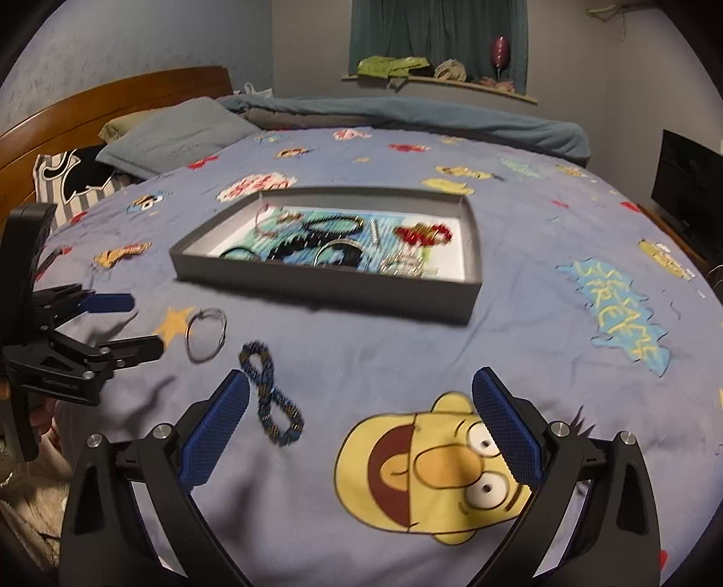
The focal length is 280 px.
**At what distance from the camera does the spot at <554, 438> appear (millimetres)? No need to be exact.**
approximately 57 mm

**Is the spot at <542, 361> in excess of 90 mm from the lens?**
yes

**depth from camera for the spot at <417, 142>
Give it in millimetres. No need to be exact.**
approximately 819 mm

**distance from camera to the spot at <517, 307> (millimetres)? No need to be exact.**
approximately 201 mm

